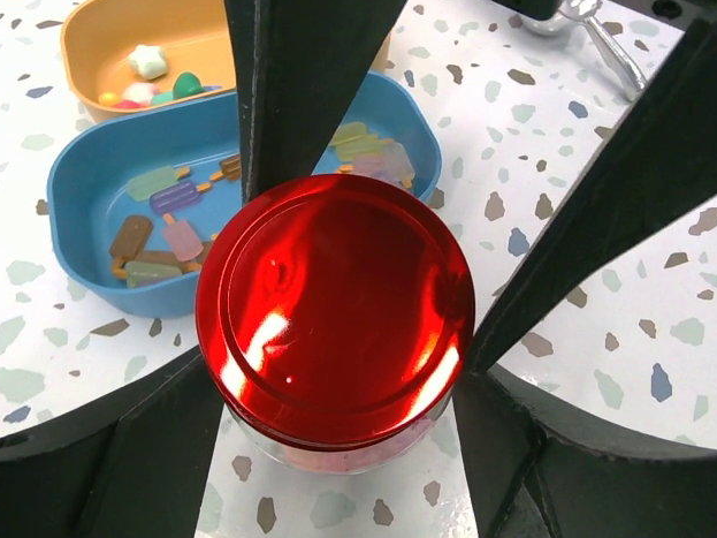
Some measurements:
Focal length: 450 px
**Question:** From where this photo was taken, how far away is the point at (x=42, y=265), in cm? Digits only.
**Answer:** 24.1

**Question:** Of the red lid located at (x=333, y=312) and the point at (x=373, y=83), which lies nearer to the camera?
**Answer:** red lid located at (x=333, y=312)

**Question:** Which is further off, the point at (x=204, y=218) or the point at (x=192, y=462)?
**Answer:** point at (x=204, y=218)

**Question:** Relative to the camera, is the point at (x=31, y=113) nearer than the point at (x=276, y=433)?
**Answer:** no

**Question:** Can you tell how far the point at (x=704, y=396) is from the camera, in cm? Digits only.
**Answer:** 22.5

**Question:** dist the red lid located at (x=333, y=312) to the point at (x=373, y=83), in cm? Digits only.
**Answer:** 20.0

